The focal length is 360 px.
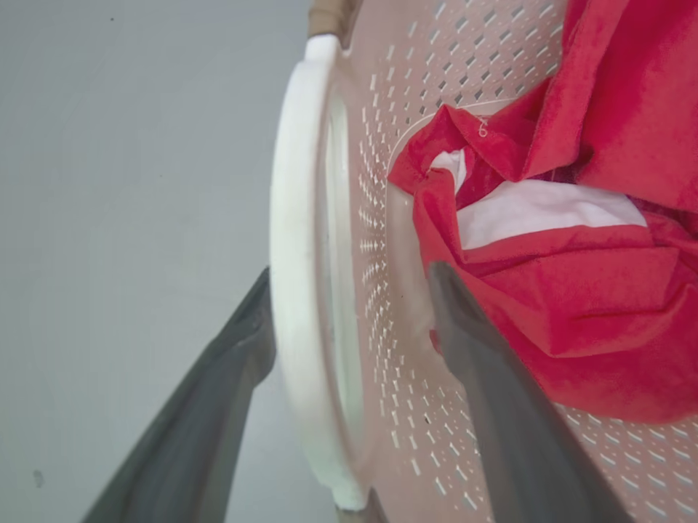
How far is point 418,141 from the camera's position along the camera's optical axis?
20.8 cm

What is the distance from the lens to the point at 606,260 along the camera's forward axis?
186mm

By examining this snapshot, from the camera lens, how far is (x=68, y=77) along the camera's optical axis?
29.6 cm

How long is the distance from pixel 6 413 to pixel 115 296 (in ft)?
0.502

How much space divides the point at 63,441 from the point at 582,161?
439 millimetres

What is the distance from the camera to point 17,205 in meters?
0.308

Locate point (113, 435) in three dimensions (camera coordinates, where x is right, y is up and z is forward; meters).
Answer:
(-0.192, -0.142, 0.295)

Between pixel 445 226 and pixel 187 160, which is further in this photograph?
pixel 187 160

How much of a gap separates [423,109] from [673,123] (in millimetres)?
118

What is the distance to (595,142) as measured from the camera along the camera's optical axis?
169 mm

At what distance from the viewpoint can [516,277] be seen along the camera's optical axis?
0.609ft

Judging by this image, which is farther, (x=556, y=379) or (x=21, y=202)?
(x=21, y=202)

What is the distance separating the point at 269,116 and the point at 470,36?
0.534 feet

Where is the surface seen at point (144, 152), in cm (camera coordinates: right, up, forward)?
(-16.5, 8.8, 28.8)

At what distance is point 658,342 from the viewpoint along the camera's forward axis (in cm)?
18.5

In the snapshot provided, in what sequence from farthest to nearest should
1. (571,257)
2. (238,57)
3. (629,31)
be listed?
(238,57) > (571,257) > (629,31)

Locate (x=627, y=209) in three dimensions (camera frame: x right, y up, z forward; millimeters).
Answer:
(160, 30, 193)

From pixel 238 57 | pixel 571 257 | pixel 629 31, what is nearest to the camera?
pixel 629 31

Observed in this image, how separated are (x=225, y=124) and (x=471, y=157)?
18.8 cm

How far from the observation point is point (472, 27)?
15.4 centimetres

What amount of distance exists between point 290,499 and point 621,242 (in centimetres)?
27.6

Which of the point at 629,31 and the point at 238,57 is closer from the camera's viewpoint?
the point at 629,31

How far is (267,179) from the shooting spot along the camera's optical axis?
0.273m
